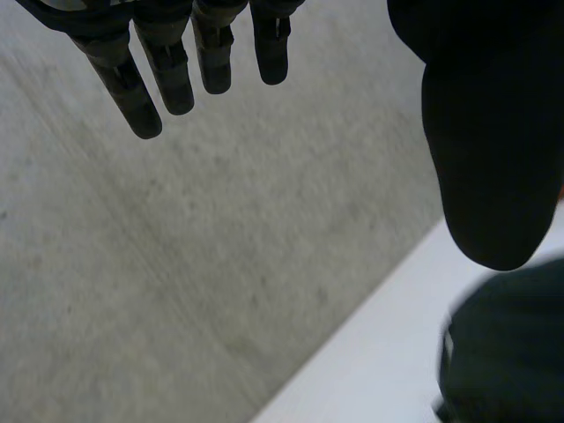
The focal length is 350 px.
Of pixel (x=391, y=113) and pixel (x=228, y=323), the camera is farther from pixel (x=391, y=113).
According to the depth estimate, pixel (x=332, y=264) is 0.705 m from the camera.
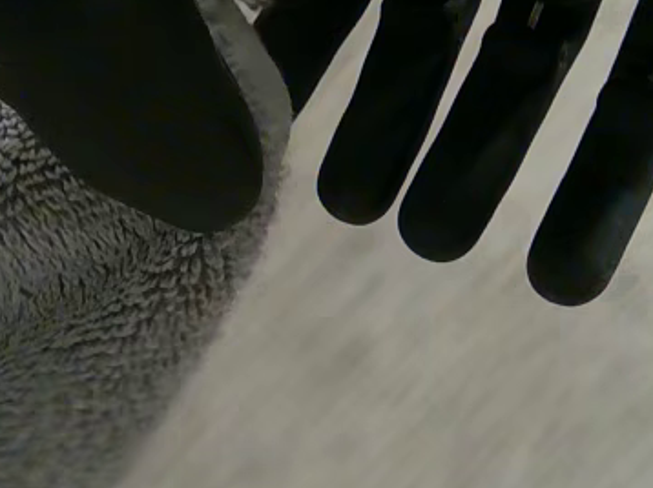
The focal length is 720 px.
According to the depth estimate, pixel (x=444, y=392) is 0.505 m from the camera.
